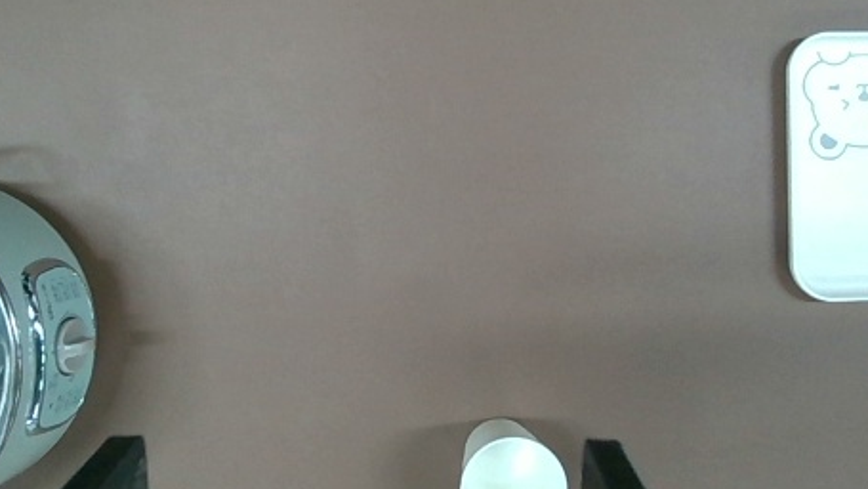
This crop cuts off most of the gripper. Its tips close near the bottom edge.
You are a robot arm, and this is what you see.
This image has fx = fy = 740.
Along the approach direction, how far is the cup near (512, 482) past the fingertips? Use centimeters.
about 35.1 centimeters

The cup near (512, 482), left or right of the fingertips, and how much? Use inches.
right: 3.3 inches

